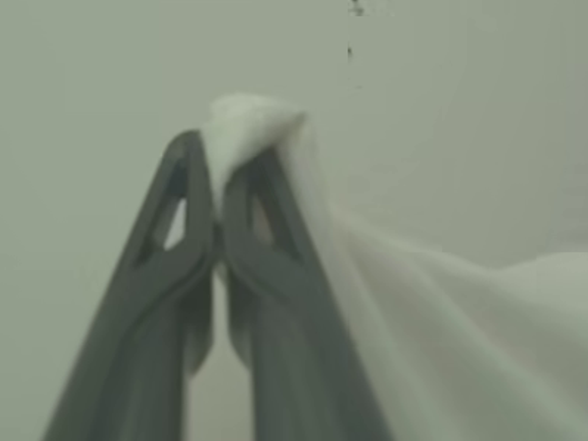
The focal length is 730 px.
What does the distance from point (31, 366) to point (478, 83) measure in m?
0.20

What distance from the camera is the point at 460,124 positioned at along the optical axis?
29.7 cm

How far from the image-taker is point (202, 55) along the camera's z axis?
282 mm

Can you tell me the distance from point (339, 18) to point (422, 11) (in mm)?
35

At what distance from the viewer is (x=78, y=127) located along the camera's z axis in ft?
0.90

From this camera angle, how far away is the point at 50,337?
269 millimetres

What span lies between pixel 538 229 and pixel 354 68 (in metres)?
0.10

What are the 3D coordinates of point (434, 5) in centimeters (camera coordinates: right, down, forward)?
(6.0, -9.0, 29.6)

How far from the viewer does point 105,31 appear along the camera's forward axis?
0.907 ft

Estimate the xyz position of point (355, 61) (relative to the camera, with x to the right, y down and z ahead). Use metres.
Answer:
(0.026, -0.065, 0.292)

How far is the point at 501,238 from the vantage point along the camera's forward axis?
301 mm

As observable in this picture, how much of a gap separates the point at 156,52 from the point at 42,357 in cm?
12.2

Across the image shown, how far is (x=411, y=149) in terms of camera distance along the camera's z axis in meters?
0.29

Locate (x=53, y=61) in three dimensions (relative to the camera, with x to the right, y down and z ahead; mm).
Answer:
(-93, -62, 273)

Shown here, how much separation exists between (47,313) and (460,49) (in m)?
0.19

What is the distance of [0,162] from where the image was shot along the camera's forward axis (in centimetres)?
26.9

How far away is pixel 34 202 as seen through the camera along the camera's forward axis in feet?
0.89
